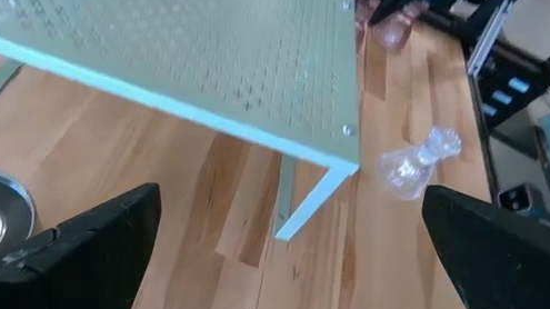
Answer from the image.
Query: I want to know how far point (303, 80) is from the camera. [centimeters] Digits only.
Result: 28.7
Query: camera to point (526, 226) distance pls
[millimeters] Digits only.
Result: 79
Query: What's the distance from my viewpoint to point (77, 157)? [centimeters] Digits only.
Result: 34.0
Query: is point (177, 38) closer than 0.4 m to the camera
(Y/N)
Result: Y
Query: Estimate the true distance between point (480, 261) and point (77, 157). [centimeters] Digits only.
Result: 35.0
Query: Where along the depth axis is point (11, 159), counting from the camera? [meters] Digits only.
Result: 0.315
